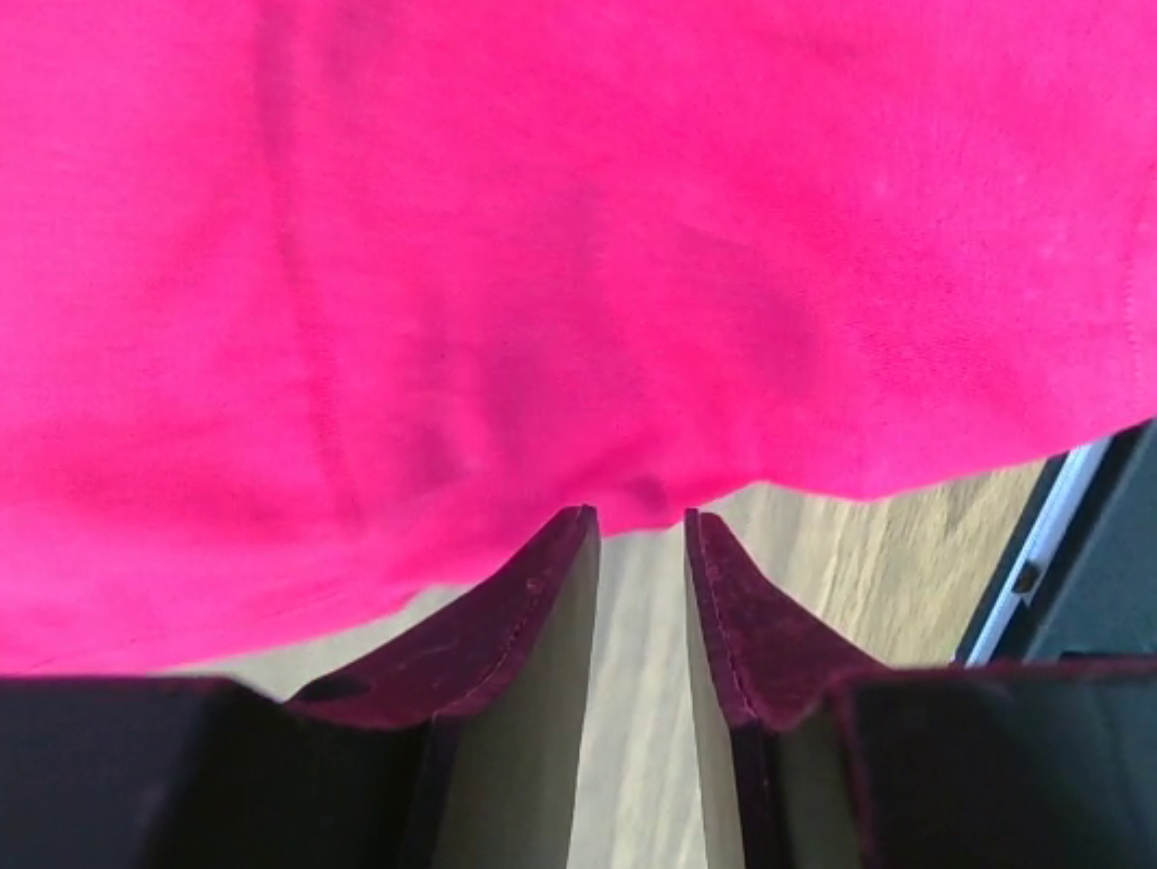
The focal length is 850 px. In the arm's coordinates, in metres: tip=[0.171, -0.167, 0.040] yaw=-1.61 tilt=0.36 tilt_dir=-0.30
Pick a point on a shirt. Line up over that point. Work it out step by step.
Shirt: pixel (626, 205)
Spot straight below the gripper: (631, 446)
Offset right in the picture ~ 0.000 m
Offset up in the picture ~ 0.050 m
Picture right, in the arm's axes = (cos(yaw), sin(yaw)) = (cos(-1.61), sin(-1.61)) = (-0.039, -0.999)
Picture up, in the arm's axes = (-sin(yaw), cos(yaw)) = (0.999, -0.039)
Move = offset right * picture right + offset up * picture up = 0.000 * (-0.039, -0.999) + 0.050 * (0.999, -0.039) = (0.050, -0.002) m
Goal = tip + move = (0.171, -0.167) + (0.050, -0.002) = (0.221, -0.169) m
Length of the move = sqrt(0.050**2 + (-0.002)**2) = 0.050 m
Lined up to begin with (within 0.02 m)? 0.050 >= 0.02, so no
